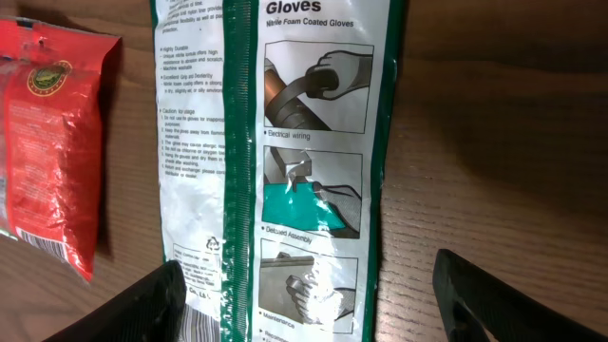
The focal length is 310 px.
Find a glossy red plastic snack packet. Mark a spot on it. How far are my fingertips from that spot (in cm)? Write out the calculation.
Where the fingertips would meet: at (300, 282), depth: about 9.5 cm
Glossy red plastic snack packet: at (51, 55), depth: about 19.3 cm
Forward = object depth - fingertip depth = 19.3 - 9.5 = 9.8 cm
Right of the fingertips: about -15.8 cm
Down from the fingertips: about -10.7 cm
Distance = sqrt(forward^2 + right^2 + down^2) = sqrt(9.8^2 + (-15.8)^2 + (-10.7)^2) = 21.5 cm
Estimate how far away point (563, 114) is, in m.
0.114
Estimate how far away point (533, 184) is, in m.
0.121
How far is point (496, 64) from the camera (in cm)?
12.0
